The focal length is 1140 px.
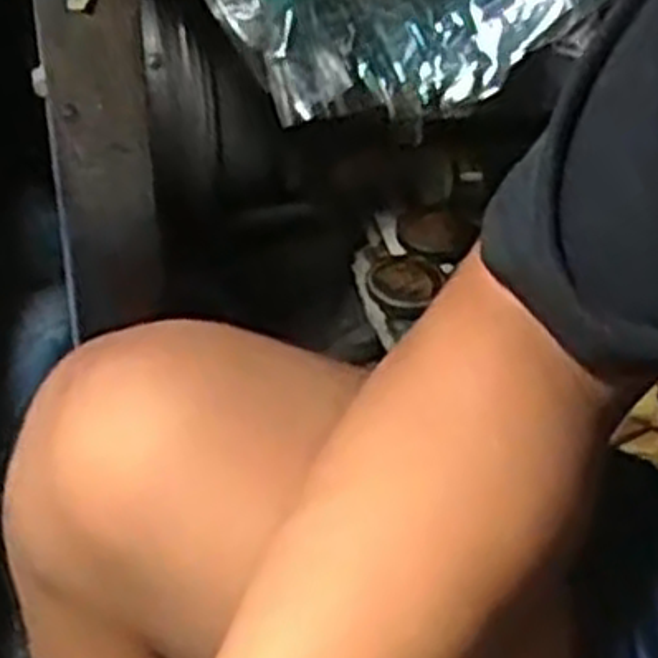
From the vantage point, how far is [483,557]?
1.095 feet

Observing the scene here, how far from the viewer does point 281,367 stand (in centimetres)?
43.6

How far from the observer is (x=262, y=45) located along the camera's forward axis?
1.642ft

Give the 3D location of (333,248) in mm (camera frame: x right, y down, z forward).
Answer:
(6, -111, 1571)

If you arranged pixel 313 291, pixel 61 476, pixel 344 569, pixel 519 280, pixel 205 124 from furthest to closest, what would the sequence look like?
pixel 313 291
pixel 205 124
pixel 61 476
pixel 519 280
pixel 344 569

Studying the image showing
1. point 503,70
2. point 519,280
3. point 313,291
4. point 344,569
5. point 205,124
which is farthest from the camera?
point 313,291

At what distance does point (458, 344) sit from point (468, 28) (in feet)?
0.77

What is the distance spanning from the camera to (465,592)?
1.071ft

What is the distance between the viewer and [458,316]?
1.256 ft

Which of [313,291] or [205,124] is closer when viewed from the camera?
[205,124]

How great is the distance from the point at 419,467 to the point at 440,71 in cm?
26.6

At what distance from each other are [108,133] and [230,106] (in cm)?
77.1

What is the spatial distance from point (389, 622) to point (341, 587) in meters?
0.02

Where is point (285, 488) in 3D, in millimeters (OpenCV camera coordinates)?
(-15, 53, 388)

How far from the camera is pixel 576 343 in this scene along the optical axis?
357 millimetres

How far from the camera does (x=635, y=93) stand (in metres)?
0.34

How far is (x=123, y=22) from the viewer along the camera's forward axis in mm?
543

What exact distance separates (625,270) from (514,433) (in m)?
0.06

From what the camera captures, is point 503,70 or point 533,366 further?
point 503,70

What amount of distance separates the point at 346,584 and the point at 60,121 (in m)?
0.33

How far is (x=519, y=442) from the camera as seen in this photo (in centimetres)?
35.0

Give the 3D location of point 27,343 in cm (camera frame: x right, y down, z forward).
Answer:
(-23.0, 1.0, 88.4)

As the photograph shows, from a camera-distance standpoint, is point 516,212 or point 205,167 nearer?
point 516,212
